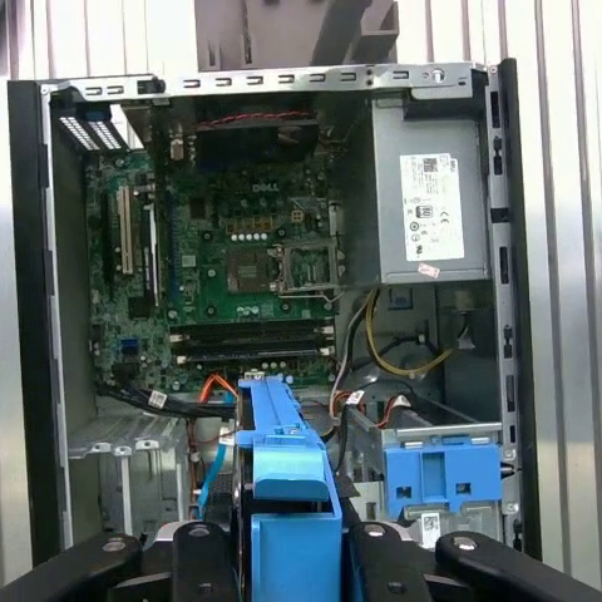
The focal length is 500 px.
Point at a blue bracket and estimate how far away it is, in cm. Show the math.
Pixel: (450, 473)
Edges: (385, 482), (500, 470)
Size in the image = sqrt((500 - 385)^2 + (482 - 470)^2) = 116 px
Physical size ≈ 8.2 cm
Distance from the camera = focal length * physical size / size in the image = 500 * 8.2 / 116 = 35.3 cm
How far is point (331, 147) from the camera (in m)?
0.456
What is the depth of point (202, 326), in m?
0.494
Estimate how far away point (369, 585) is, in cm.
9.2
